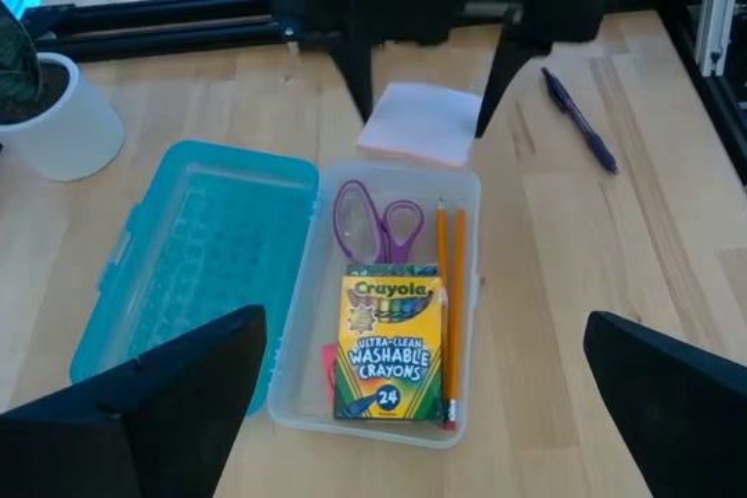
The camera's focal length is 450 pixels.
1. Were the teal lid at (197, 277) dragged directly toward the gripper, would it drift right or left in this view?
right
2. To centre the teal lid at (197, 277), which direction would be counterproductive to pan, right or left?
right
